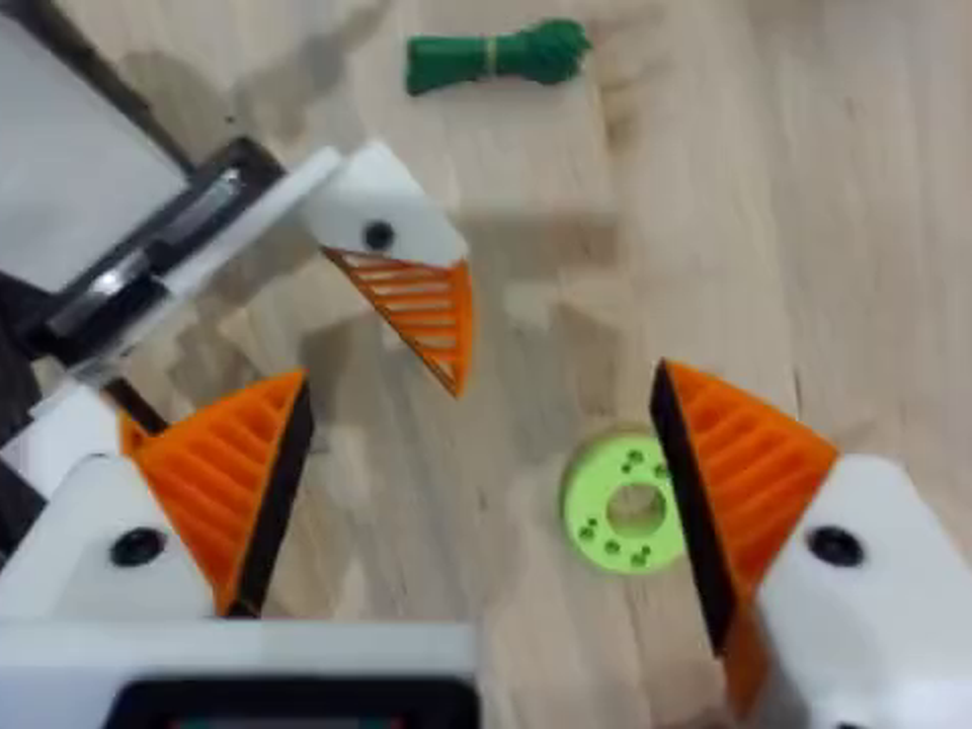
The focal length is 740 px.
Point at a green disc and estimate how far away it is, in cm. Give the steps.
Position in the image: (628, 539)
Opposite edges: (604, 438), (632, 573)
Apparent size = sqrt((632 - 604)**2 + (573 - 438)**2) = 138 px
True size ~ 8.9 cm
Distance = focal length * true size / apparent size = 740 * 8.9 / 138 = 47.7 cm
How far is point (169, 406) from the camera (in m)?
0.45
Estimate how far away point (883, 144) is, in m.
0.45
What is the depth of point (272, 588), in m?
0.47
